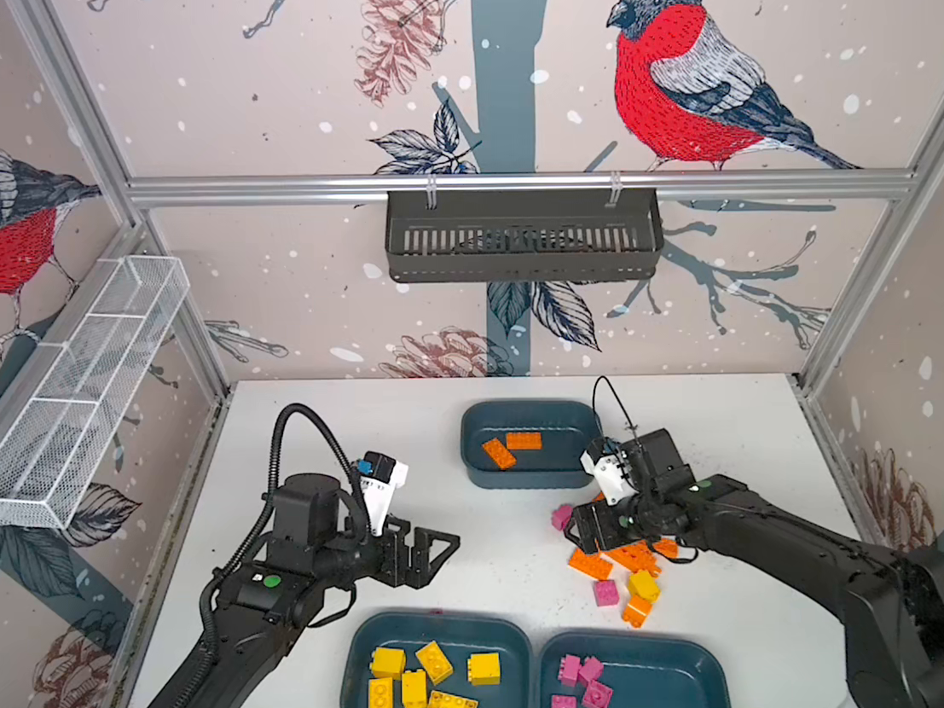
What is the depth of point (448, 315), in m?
1.19
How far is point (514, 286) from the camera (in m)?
1.15
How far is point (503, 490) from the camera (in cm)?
107.6
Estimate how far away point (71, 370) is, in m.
0.81
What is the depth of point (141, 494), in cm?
104.7
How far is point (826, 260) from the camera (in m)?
1.09
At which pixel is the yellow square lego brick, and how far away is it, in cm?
(483, 668), 85.1 cm
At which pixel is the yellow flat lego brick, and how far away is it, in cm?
(431, 657), 87.6 cm
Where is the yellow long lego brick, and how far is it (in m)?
(380, 691), 0.851 m
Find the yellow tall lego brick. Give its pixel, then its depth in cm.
(414, 682), 83.5 cm
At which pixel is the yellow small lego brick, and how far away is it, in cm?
(645, 585), 93.8 cm
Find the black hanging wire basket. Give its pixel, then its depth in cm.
(464, 235), 110.3 cm
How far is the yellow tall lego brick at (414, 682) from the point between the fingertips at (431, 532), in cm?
21.3
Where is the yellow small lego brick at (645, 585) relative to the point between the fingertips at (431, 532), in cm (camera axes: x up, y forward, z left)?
-10.2, 14.0, -31.1
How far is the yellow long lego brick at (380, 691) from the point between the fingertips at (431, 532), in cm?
24.4
